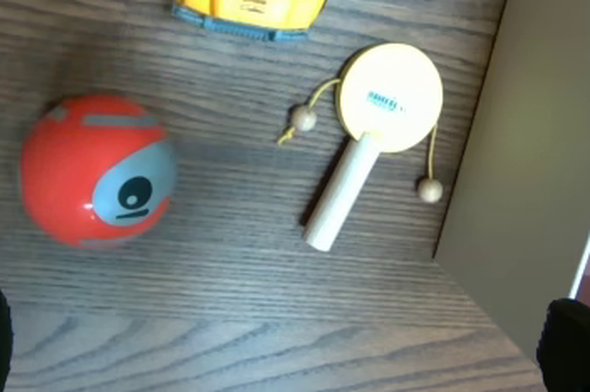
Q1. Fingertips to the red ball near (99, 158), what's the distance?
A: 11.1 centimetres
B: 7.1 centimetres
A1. A

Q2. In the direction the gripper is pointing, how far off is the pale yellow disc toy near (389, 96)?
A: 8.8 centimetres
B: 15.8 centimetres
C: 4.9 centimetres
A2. B

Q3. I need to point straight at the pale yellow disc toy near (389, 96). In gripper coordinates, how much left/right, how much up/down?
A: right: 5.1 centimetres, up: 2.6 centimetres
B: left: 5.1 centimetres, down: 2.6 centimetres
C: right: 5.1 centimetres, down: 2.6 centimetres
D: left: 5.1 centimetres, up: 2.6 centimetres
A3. C

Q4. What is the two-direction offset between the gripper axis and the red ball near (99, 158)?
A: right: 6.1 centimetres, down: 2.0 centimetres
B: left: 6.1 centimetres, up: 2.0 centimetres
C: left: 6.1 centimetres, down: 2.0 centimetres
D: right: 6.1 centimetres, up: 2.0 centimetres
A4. C

